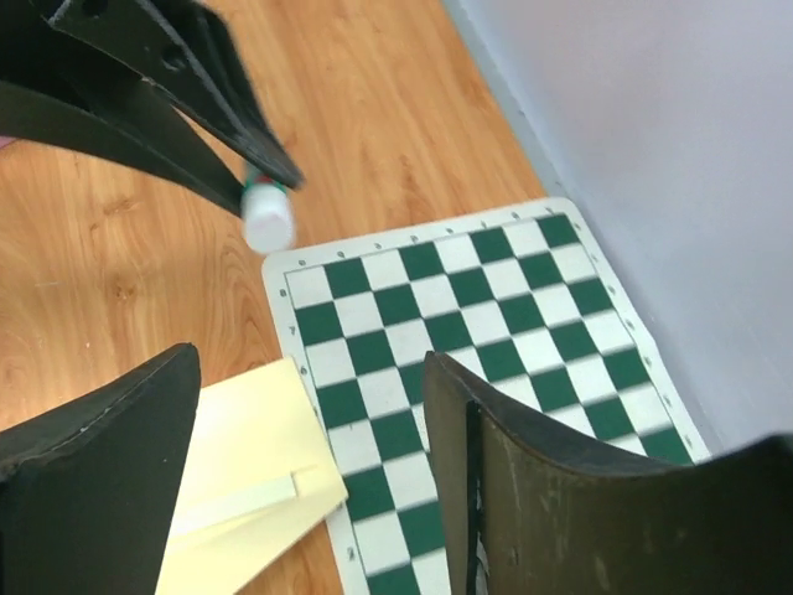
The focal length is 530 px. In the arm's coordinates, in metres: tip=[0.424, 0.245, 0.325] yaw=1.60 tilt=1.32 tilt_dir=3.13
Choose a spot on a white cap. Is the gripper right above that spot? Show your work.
White cap: at (268, 220)
Going straight down, the gripper lands at: (281, 479)
Gap right in the picture ~ -0.014 m
Gap up in the picture ~ 0.068 m
Picture right, in the arm's axes = (cos(yaw), sin(yaw)) = (cos(1.60), sin(1.60)) = (-0.029, 1.000)
Picture up, in the arm's axes = (-sin(yaw), cos(yaw)) = (-1.000, -0.029)
Move = gap right * picture right + gap up * picture up = -0.014 * (-0.029, 1.000) + 0.068 * (-1.000, -0.029) = (-0.068, -0.016) m
Goal = tip + move = (0.424, 0.245) + (-0.068, -0.016) = (0.356, 0.229) m
Length of the move = sqrt((-0.068)**2 + (-0.016)**2) = 0.070 m
Lined up (within 0.02 m)? 0.070 >= 0.02, so no
